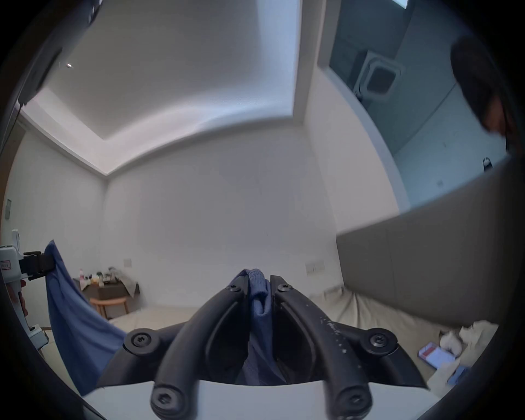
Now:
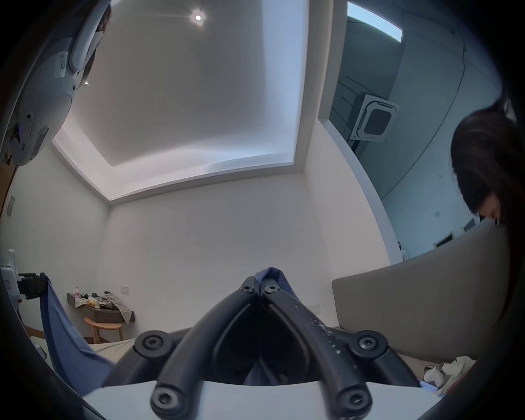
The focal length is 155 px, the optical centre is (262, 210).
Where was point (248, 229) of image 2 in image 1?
[247, 183]
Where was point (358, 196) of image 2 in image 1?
[363, 141]
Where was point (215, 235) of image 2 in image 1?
[212, 191]
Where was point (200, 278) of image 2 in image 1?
[200, 237]
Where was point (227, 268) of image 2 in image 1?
[227, 225]
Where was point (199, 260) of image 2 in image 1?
[198, 219]
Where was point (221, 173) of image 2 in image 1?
[215, 128]
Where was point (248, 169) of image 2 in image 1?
[244, 122]
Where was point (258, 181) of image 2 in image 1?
[255, 135]
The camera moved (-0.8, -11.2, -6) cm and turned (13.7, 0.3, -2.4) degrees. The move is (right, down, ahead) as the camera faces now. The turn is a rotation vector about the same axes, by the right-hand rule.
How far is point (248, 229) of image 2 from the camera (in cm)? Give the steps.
In image 1: (247, 183)
Lens distortion: small
With the camera's turn undone = (247, 183) rotated by (-13.7, -0.3, 2.4) degrees = (247, 220)
Parallax in y = 220 - 229 = -9 px, too small to triangulate
Estimated depth ~ 165.5 cm
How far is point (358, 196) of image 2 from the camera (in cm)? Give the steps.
In image 1: (363, 141)
Lens distortion: too large to triangulate
Estimated depth ~ 89.8 cm
